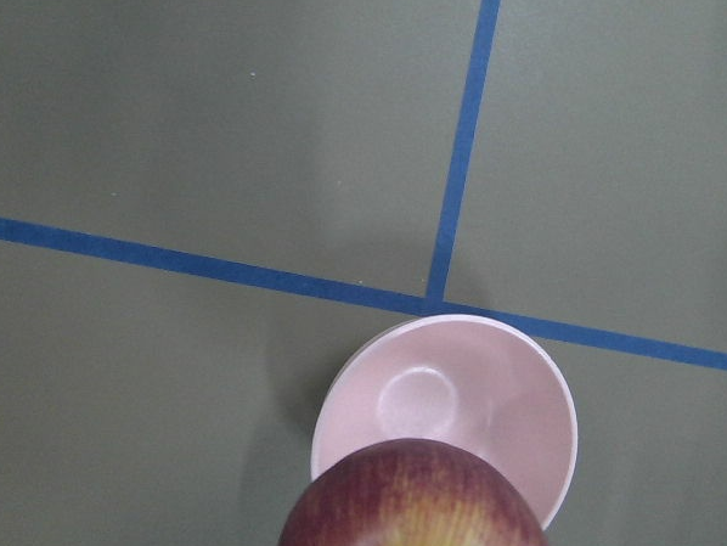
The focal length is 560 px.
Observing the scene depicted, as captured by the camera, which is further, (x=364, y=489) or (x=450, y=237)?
(x=450, y=237)

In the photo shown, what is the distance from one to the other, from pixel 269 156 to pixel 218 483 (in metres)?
0.169

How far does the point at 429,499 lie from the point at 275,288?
167 millimetres

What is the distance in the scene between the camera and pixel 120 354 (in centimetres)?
27.8

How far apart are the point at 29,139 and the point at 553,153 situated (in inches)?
10.25

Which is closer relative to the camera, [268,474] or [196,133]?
[196,133]

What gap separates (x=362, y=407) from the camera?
28.6cm

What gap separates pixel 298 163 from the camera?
28.2 centimetres

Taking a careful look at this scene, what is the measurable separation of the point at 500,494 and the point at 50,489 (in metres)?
0.236

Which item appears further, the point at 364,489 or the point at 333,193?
the point at 333,193

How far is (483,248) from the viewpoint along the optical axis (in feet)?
0.991

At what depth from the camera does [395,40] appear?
0.932ft

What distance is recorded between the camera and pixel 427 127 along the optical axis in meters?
0.291

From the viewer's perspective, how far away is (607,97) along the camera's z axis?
0.305 m

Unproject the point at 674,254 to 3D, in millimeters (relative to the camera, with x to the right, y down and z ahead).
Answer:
(178, -10, 321)

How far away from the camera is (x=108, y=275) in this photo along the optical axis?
0.274 metres

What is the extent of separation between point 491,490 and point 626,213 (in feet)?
0.728

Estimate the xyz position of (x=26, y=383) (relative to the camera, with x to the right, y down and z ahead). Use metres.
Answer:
(-0.162, 0.053, 0.273)

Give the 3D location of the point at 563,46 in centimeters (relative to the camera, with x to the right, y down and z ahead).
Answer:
(10.7, -12.1, 29.8)

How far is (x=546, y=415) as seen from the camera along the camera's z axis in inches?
10.77

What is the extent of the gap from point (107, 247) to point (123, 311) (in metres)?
0.032
